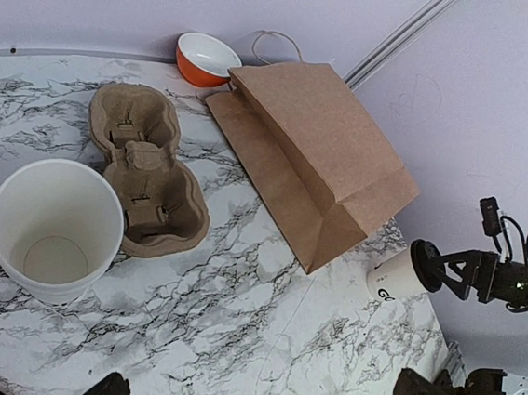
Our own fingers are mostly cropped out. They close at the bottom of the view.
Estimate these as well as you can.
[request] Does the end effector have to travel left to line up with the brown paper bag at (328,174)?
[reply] Nope
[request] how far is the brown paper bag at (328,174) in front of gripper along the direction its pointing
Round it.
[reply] 0.31 meters along the approach axis.
